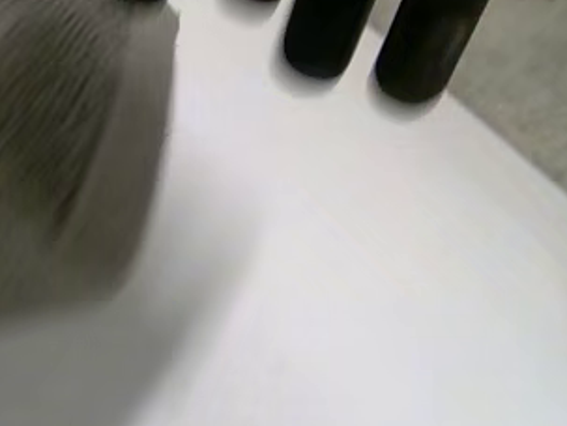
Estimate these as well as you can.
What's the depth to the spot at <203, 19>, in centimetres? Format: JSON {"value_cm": 40.8}
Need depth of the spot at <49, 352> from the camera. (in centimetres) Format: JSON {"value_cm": 18.7}
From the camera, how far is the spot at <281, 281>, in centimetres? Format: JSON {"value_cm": 28.1}
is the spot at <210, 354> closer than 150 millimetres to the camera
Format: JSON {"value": false}
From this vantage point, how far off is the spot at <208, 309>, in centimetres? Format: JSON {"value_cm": 24.1}
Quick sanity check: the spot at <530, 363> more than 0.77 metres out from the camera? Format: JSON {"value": false}
